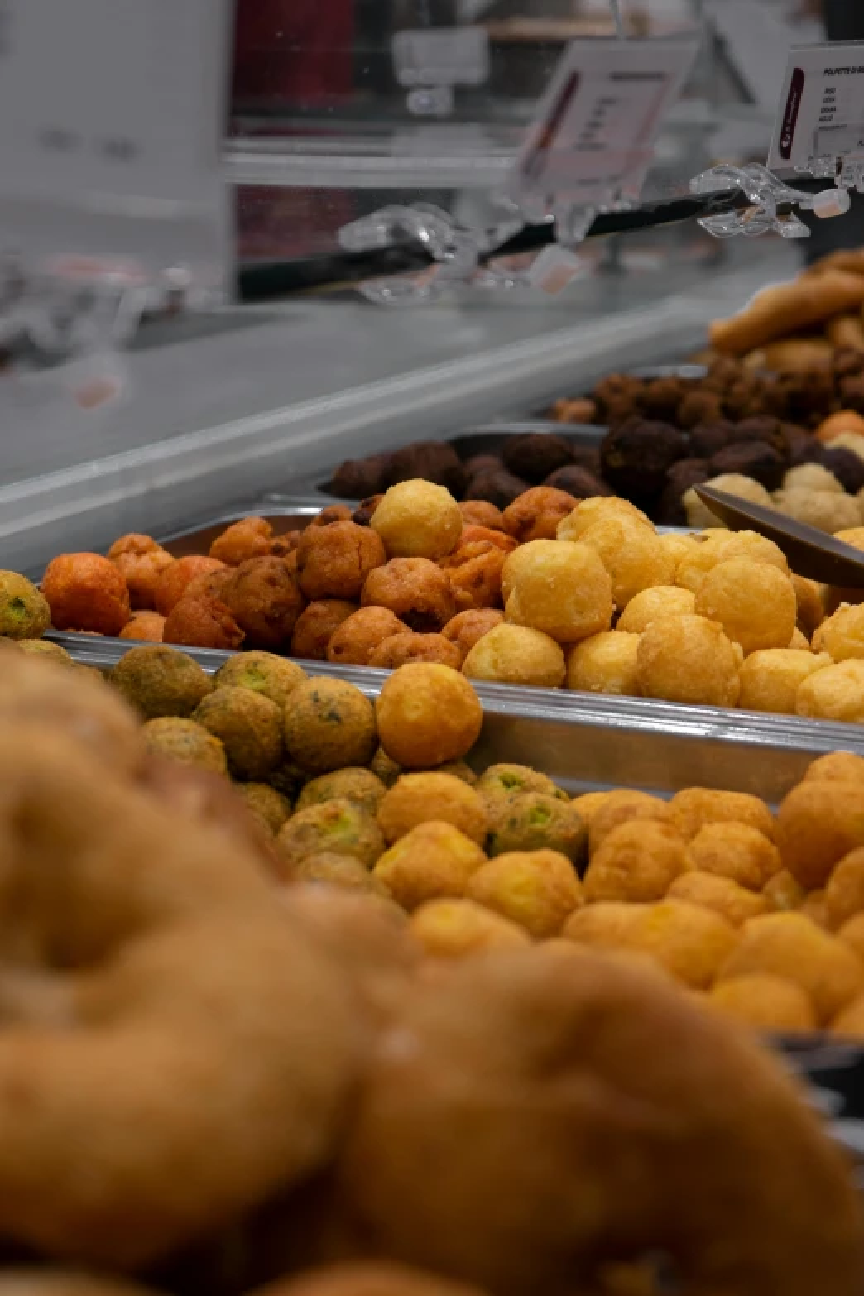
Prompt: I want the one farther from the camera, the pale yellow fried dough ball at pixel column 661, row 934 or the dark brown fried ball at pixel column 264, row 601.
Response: The dark brown fried ball

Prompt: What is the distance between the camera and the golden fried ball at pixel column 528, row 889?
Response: 73.4 cm

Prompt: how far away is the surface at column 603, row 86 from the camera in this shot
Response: 92.3 cm

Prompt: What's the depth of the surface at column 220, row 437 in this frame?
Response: 134.1 cm

